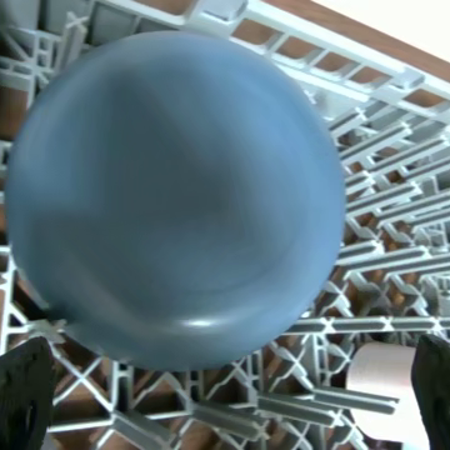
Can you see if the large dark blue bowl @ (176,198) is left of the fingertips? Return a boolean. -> True
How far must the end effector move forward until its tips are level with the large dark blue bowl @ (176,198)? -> Looks like 0.114 meters.
